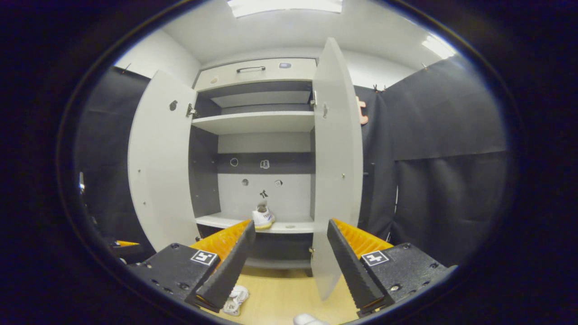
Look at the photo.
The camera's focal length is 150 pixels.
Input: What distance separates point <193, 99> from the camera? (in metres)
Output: That's 0.429 metres.
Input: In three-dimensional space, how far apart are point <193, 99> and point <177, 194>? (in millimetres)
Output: Roughly 415 millimetres.
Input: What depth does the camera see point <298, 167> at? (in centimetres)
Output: I'd say 64.8 centimetres.
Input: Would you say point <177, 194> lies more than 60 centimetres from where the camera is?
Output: No
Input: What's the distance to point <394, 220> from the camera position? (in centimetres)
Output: Depth: 87.9 centimetres.
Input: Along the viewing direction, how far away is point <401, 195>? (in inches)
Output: That's 33.8 inches.
